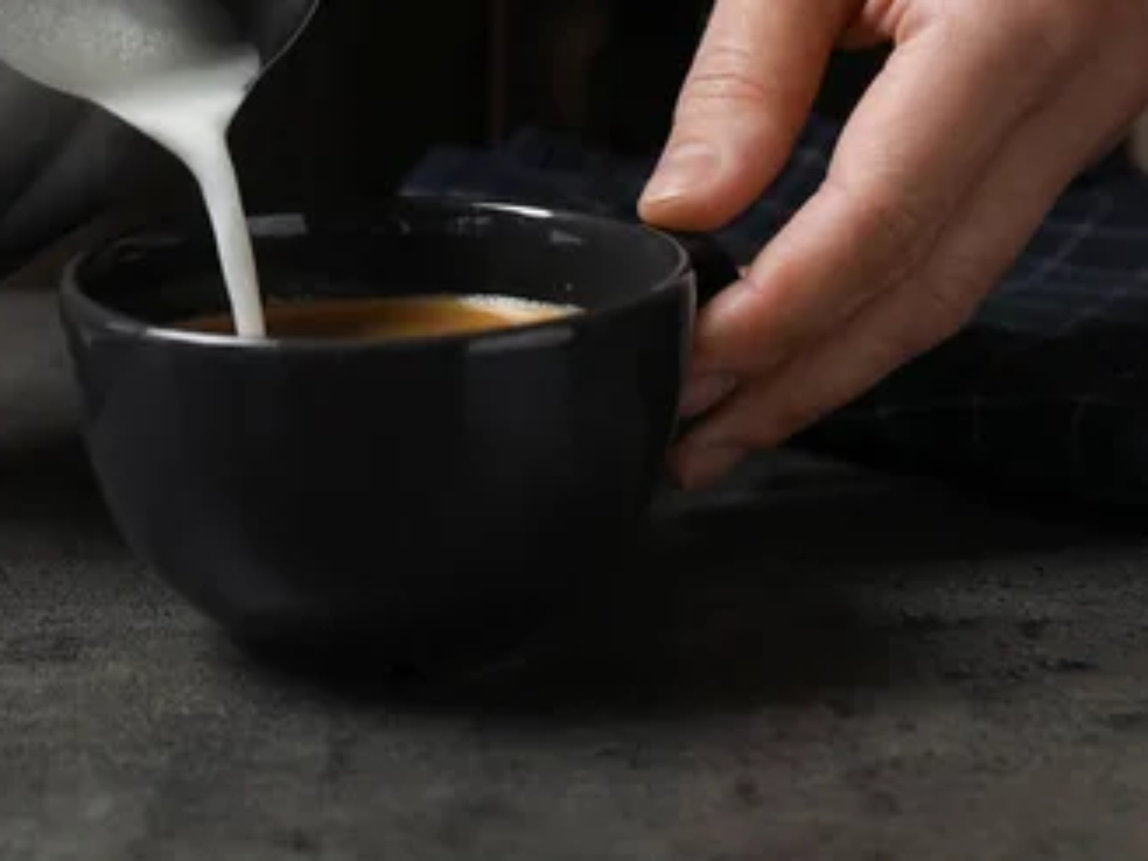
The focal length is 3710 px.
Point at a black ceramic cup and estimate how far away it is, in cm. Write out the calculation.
Position in the image: (386, 428)
Opposite edges: (92, 456), (673, 393)
Apparent span = sqrt((673 - 92)**2 + (456 - 393)**2) = 584 px
Physical span ~ 9.1 cm
Distance = focal length * physical span / apparent span = 3710 * 9.1 / 584 = 57.8 cm
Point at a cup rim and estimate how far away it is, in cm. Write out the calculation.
Position in the image: (376, 344)
Opposite edges: (61, 295), (691, 260)
Apparent span = sqrt((691 - 61)**2 + (295 - 260)**2) = 631 px
Physical span ~ 10.2 cm
Distance = focal length * physical span / apparent span = 3710 * 10.2 / 631 = 60.0 cm
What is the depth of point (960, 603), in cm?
63.1
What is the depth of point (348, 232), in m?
0.66
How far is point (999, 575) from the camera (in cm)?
64.4
